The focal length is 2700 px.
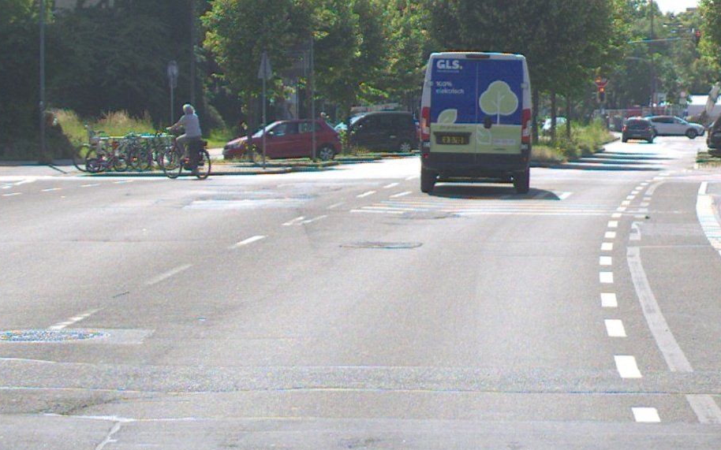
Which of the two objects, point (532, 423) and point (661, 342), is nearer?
point (532, 423)

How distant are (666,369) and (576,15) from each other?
64.1 meters

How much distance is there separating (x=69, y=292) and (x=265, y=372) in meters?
6.56

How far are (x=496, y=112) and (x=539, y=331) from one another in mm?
31167

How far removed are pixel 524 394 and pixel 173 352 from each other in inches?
116

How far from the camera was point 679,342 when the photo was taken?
55.9 ft

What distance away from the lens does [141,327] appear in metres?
17.8

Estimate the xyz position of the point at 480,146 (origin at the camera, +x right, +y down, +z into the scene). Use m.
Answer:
(2.16, -1.42, 48.95)

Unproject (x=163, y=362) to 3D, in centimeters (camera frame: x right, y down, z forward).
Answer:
(-112, 78, 1543)

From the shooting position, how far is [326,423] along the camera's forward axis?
12.6 m

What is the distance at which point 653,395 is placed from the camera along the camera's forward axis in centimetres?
1390

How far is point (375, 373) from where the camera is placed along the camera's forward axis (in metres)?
14.9

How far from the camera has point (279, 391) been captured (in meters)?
14.1

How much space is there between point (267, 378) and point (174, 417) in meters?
1.84

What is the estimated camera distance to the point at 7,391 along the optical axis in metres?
13.9

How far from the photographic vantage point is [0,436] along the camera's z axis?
1215 centimetres

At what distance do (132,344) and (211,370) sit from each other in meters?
1.76

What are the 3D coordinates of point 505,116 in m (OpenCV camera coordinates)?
(2.63, -1.97, 48.93)

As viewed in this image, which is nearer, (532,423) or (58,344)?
(532,423)

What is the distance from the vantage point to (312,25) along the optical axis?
79816mm
